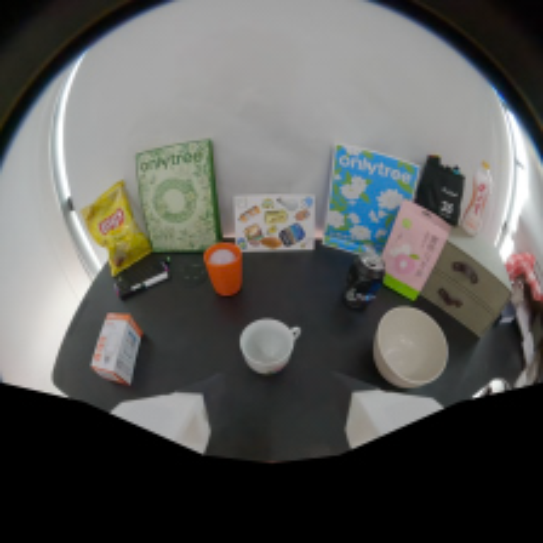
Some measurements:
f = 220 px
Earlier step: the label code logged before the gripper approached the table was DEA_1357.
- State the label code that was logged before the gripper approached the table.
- The logged label code was DEA_1357.
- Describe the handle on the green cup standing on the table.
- The tall cup without a visible handle is orange, not green.
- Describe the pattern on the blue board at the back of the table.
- White flowers with green leaves
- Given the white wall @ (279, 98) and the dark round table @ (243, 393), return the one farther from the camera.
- The white wall.
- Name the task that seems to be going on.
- Possibly picking up or arranging tabletop items
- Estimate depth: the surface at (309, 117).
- Approx. 14.5 in.
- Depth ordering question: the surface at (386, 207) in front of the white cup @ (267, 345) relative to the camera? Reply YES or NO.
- NO.
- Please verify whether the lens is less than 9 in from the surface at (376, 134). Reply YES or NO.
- NO.
